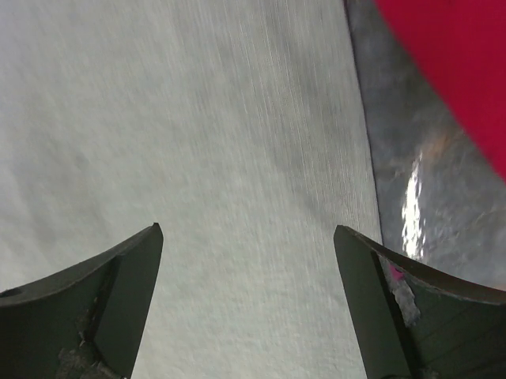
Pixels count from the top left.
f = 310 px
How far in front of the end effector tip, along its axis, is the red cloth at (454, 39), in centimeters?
6.8

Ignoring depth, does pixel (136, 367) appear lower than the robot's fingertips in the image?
yes

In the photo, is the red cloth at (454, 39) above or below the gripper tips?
above

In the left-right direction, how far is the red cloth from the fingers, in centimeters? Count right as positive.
+9.9

